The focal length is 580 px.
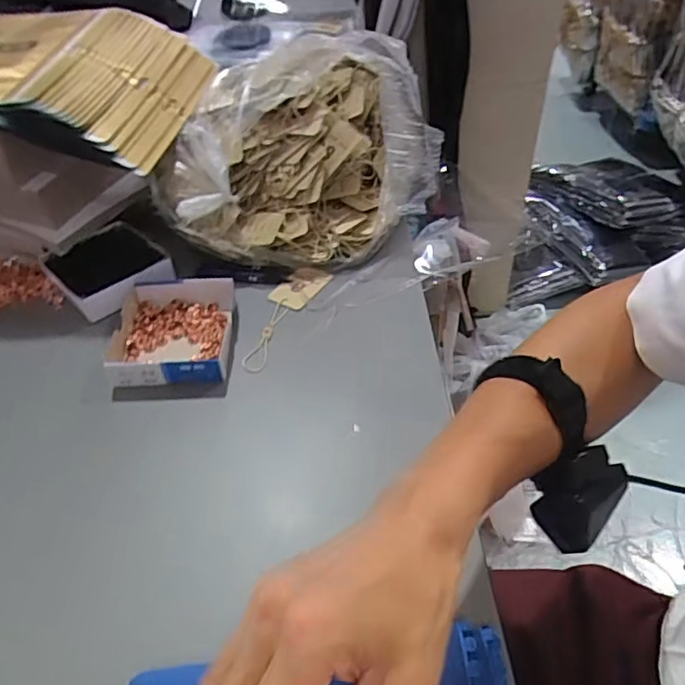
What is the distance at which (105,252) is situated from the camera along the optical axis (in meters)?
0.605

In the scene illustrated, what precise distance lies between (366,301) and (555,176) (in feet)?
4.296

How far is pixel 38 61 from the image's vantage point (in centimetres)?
54.6

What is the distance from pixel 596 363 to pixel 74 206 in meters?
0.523

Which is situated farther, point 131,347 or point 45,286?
point 45,286

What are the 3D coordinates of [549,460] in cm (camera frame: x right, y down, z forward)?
(11.6, 6.6, 32.6)

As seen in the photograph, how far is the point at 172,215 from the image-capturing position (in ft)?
1.900

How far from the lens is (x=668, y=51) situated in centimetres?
185.1

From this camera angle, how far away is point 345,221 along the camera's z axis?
61.5 centimetres

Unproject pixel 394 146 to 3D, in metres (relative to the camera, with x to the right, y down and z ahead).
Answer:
(0.054, -0.204, 0.607)

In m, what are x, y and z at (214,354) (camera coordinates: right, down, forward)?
(-0.114, 0.011, 0.523)

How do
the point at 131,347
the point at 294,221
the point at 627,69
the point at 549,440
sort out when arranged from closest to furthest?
the point at 549,440, the point at 131,347, the point at 294,221, the point at 627,69

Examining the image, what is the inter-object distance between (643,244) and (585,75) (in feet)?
4.243

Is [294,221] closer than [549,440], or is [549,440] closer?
[549,440]

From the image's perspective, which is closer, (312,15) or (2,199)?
(2,199)

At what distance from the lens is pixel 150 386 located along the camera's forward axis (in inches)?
19.55

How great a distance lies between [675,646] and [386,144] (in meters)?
0.499

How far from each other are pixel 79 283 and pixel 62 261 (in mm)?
28

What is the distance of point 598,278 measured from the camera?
154.8 cm

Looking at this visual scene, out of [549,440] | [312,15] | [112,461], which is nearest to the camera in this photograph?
[549,440]

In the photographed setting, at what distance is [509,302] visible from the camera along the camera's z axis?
1.573m

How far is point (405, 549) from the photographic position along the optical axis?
259 mm

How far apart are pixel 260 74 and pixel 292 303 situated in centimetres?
24.1
